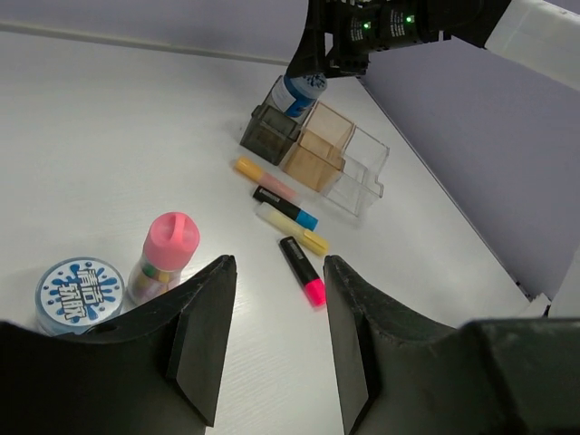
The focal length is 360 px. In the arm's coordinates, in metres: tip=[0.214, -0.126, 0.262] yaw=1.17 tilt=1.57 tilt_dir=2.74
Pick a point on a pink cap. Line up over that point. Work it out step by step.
Pink cap: at (172, 240)
Where the gripper would land: (163, 396)
Offset right in the picture ≈ -0.035 m, ignoring height (the point only appears right of the landing spot because of the viewpoint)
Offset up in the picture ≈ 0.085 m
Picture right, in the arm's axes = (cos(yaw), sin(yaw)) = (cos(1.17), sin(1.17)) = (0.390, 0.921)
Picture up, in the arm's axes = (-sin(yaw), cos(yaw)) = (-0.921, 0.390)
Move = offset right × picture right + offset up × picture up = -0.035 × (0.390, 0.921) + 0.085 × (-0.921, 0.390) = (-0.092, 0.001) m
Goal = tip + move = (0.214, -0.126) + (-0.092, 0.001) = (0.122, -0.125) m
Length of the move = √((-0.092)² + 0.001²) = 0.092 m
Already lined up (within 0.02 m)? 0.092 ≥ 0.02, so no
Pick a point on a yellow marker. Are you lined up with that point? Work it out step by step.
Yellow marker: at (311, 240)
Where the gripper would land: (163, 396)
Offset right in the picture ≈ 0.158 m
Offset up in the picture ≈ 0.221 m
Picture right, in the arm's axes = (cos(yaw), sin(yaw)) = (cos(1.17), sin(1.17)) = (0.390, 0.921)
Picture up, in the arm's axes = (-sin(yaw), cos(yaw)) = (-0.921, 0.390)
Move = offset right × picture right + offset up × picture up = 0.158 × (0.390, 0.921) + 0.221 × (-0.921, 0.390) = (-0.142, 0.232) m
Goal = tip + move = (0.214, -0.126) + (-0.142, 0.232) = (0.072, 0.106) m
Length of the move = √((-0.142)² + 0.232²) = 0.272 m
Lined up (within 0.02 m)? 0.272 ≥ 0.02, so no
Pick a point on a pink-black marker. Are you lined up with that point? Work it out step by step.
Pink-black marker: at (304, 272)
Where the gripper would land: (163, 396)
Offset right in the picture ≈ 0.148 m
Offset up in the picture ≈ 0.167 m
Picture right, in the arm's axes = (cos(yaw), sin(yaw)) = (cos(1.17), sin(1.17)) = (0.390, 0.921)
Picture up, in the arm's axes = (-sin(yaw), cos(yaw)) = (-0.921, 0.390)
Move = offset right × picture right + offset up × picture up = 0.148 × (0.390, 0.921) + 0.167 × (-0.921, 0.390) = (-0.096, 0.201) m
Goal = tip + move = (0.214, -0.126) + (-0.096, 0.201) = (0.118, 0.075) m
Length of the move = √((-0.096)² + 0.201²) = 0.223 m
Lined up (within 0.02 m)? 0.223 ≥ 0.02, so no
